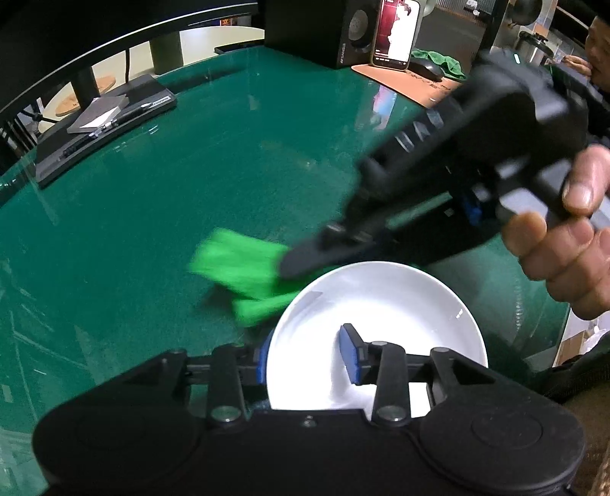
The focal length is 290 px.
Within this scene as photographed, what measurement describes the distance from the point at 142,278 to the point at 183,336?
0.060 metres

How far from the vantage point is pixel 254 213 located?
9.04 inches

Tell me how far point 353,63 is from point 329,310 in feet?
1.565

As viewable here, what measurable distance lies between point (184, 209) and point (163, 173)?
64mm

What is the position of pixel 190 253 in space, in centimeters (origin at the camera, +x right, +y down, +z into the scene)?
(-9.2, -0.8, 20.5)

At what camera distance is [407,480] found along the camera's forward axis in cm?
3.9

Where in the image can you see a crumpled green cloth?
[244, 267]

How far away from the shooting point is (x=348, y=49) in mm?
382

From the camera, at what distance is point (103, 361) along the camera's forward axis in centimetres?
15.3

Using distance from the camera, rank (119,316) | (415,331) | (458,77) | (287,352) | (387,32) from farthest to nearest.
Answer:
(458,77) → (387,32) → (119,316) → (415,331) → (287,352)

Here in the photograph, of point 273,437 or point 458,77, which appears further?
point 458,77

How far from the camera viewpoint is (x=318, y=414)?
0.060 metres

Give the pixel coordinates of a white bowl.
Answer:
(378,324)

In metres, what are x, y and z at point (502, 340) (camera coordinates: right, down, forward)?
(0.157, 0.062, 0.185)

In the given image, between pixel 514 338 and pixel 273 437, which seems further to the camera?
pixel 514 338

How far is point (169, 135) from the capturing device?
0.283 metres

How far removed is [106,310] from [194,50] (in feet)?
2.556

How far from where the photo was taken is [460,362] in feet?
0.265

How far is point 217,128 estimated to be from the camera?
0.959 feet
